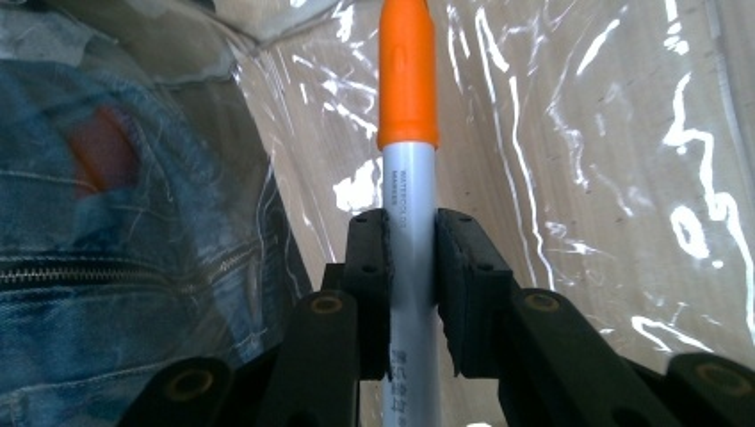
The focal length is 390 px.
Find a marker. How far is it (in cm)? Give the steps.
Pixel: (406, 128)
Endpoints: (389, 213), (435, 213)
Span in the image = 435 − 389 = 46 px
Real span ≈ 1.3 cm
Distance = focal length × real span ÷ span in the image = 390 × 1.3 ÷ 46 = 11.0 cm
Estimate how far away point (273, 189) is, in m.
0.225
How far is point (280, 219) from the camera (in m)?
0.229
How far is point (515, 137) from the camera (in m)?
0.182
